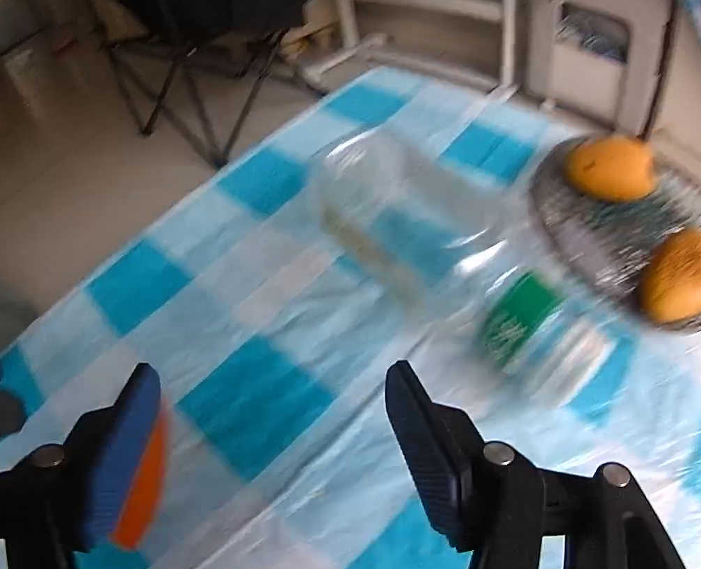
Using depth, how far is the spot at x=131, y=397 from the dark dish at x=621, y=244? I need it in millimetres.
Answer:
It comes to 255 millimeters.
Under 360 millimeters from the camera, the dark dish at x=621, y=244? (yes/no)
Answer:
Yes.
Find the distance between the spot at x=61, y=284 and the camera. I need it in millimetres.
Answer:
Around 839 millimeters.
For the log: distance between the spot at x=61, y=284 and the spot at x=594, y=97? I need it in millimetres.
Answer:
1419 millimeters
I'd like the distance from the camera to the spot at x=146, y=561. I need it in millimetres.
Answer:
Roughly 137 millimeters from the viewpoint.
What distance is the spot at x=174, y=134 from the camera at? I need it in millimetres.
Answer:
Roughly 1168 millimeters from the viewpoint.
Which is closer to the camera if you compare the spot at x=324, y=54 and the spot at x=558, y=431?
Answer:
Closer: the spot at x=558, y=431
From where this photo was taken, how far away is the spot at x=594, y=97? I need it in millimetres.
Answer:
The spot at x=594, y=97 sits about 910 millimeters away.
